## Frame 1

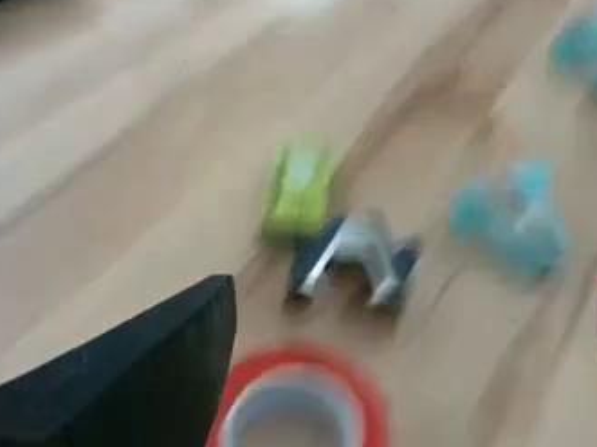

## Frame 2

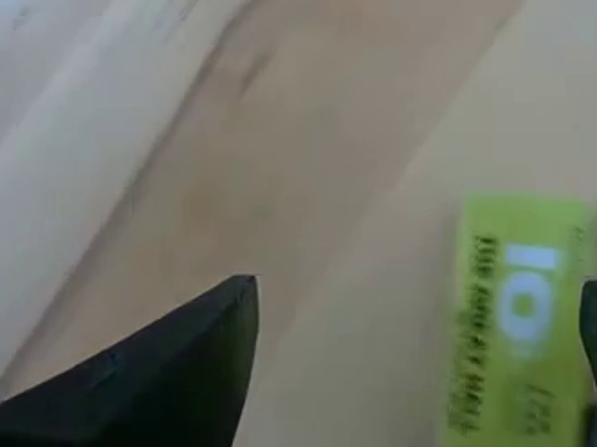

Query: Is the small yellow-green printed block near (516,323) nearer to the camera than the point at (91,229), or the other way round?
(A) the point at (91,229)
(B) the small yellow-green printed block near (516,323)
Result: (B)
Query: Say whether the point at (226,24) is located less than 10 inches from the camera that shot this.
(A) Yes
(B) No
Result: (A)
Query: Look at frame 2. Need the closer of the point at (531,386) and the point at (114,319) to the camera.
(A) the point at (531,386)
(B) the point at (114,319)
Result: (A)
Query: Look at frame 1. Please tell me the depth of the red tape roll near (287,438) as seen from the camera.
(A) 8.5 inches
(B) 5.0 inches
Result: (A)
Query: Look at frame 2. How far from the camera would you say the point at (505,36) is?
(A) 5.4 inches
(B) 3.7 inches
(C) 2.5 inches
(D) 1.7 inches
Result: (A)
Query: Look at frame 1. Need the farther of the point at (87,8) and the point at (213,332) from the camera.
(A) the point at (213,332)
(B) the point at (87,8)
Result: (B)
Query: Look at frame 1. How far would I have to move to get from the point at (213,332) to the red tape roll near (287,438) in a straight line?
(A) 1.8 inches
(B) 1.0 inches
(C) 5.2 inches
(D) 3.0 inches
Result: (C)
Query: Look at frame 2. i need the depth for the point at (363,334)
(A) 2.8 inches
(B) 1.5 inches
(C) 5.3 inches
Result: (C)
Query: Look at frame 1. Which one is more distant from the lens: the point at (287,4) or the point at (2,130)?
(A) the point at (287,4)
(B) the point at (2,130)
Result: (A)
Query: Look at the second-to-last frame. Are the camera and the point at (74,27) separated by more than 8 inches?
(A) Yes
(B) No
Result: (A)
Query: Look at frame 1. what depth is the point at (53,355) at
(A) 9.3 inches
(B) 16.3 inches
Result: (A)
